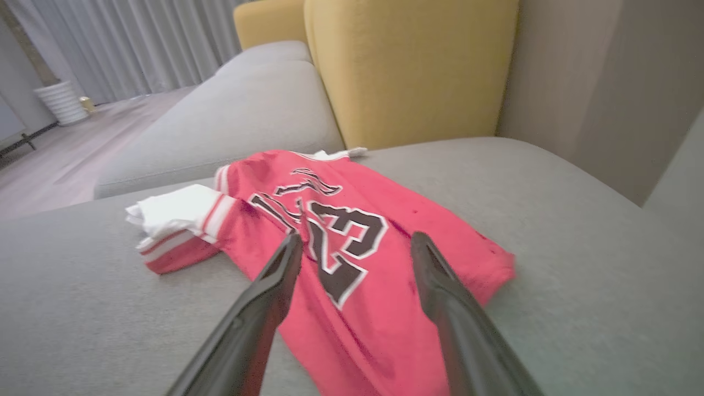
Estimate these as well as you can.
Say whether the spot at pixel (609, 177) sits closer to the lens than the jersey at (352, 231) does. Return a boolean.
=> False
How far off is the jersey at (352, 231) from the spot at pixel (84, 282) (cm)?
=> Approximately 26.0 centimeters
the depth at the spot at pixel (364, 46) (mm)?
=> Approximately 434 millimeters
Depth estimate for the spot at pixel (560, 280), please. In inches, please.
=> Approximately 8.1 inches
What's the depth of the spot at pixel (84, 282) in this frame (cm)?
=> Approximately 24.8 centimeters
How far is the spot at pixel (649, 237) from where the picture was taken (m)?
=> Approximately 0.234 meters
